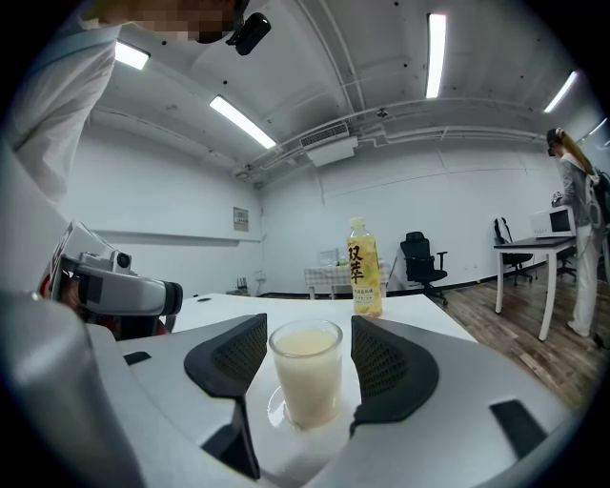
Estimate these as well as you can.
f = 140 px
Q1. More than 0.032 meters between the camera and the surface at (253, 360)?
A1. Yes.

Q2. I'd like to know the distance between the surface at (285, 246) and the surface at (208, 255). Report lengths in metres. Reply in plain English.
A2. The surface at (285, 246) and the surface at (208, 255) are 1.69 meters apart.

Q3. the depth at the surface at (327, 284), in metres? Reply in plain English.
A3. From where the picture was taken, the surface at (327, 284) is about 1.74 meters away.

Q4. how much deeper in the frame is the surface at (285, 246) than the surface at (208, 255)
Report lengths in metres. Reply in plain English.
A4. The depth of the surface at (285, 246) exceeds that of the surface at (208, 255) by 0.96 meters.

